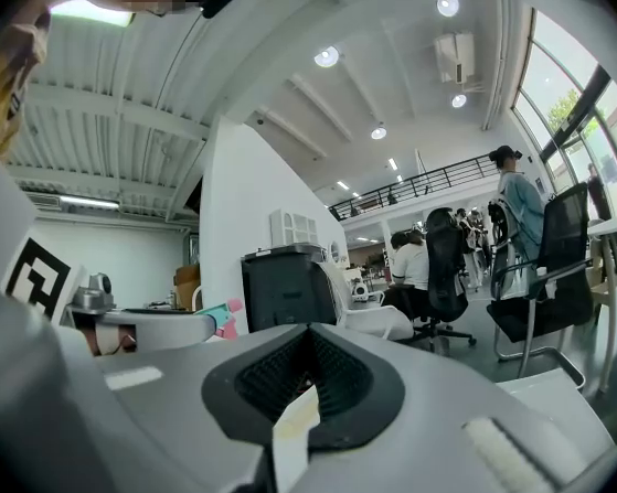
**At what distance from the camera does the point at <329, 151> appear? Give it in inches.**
around 242.4 in

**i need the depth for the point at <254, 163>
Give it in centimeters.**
around 252.9 cm

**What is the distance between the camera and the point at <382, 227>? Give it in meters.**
around 5.145 m

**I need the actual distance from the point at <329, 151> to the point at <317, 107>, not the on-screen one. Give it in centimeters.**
around 203.8 cm

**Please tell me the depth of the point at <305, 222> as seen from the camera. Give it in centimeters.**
around 305.7 cm

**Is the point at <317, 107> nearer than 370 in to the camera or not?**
yes

